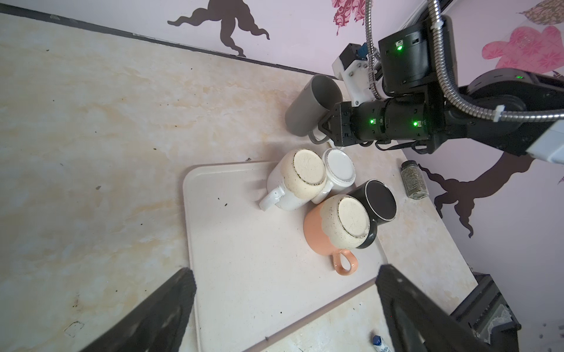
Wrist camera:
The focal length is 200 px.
Prompt: Should the operator aim the camera further left or right to push the black mug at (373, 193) out of the frame sooner? Answer in JSON.
Response: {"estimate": "left"}

Prompt: If the camera rolled a half turn around its lens axis, which side of the image would the black mug be on, right or left? Answer in JSON.
Response: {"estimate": "left"}

Prompt: If a horizontal line swept down the image from its top edge, which would it touch first, the peach handle or the black mug? Answer in JSON.
Response: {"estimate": "the black mug"}

Prompt: Nudging the peach handle sideways with fingers on its left side in the camera's view: toward the gripper or away from the gripper? Answer in JSON.
Response: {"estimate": "away from the gripper"}

Prompt: Were the peach handle moved across to the gripper's other side, would it appear left of the gripper in the image? Answer in JSON.
Response: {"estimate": "yes"}

